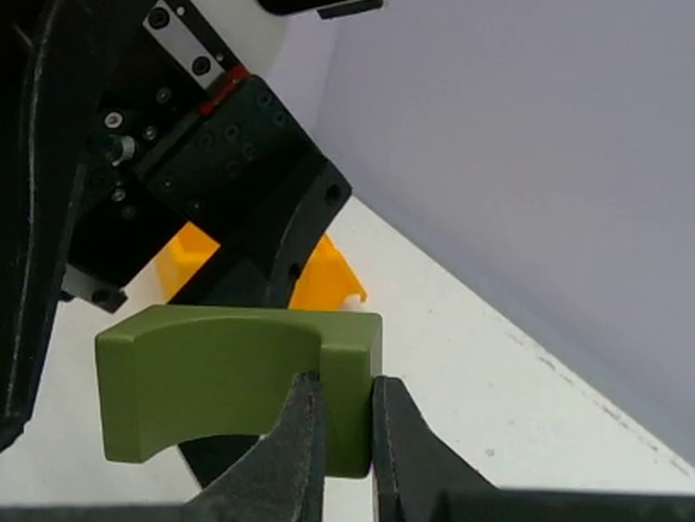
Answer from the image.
1. camera to the olive block @ (209,369) distance pls
6.5 inches
2. In the actual world, the surface at (609,226) is how far from the olive block @ (209,369)?
22.0 inches
3. How far away does the surface at (609,226) sit from the point where this was shot?
25.2 inches
